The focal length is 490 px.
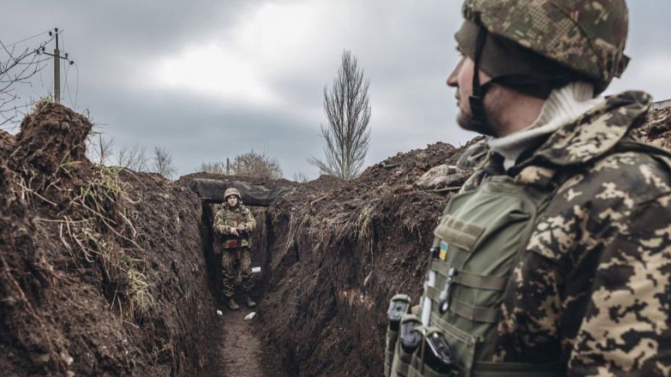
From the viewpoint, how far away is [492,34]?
1.61m

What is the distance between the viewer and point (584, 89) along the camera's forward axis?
154cm

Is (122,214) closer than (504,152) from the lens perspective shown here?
No

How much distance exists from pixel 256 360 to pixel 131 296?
4.81 m

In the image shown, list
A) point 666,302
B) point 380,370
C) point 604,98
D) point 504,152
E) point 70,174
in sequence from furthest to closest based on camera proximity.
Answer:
point 380,370
point 70,174
point 504,152
point 604,98
point 666,302

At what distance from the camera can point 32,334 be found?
2099 mm

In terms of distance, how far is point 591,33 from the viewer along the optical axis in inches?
58.5

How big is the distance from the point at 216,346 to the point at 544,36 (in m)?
7.91

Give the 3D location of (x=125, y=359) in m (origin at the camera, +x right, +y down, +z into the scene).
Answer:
(-1.23, 1.00, 2.88)

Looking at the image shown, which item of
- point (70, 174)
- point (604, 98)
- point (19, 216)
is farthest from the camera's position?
point (70, 174)

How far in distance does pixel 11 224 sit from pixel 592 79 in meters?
2.43

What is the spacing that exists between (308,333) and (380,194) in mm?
2215

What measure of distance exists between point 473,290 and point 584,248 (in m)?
0.37

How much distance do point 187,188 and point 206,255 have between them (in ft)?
5.61

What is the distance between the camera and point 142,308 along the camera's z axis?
12.1 ft

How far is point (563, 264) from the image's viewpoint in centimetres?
128

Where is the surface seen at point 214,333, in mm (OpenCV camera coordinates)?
(-2196, 2641, 8953)

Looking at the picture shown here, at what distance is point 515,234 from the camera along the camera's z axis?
4.64 ft

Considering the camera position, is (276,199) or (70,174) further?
(276,199)

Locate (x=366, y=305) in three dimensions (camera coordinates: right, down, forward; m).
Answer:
(0.32, 1.23, 5.16)

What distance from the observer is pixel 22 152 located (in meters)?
3.45

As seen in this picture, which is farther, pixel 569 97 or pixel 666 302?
pixel 569 97

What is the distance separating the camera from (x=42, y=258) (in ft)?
7.94
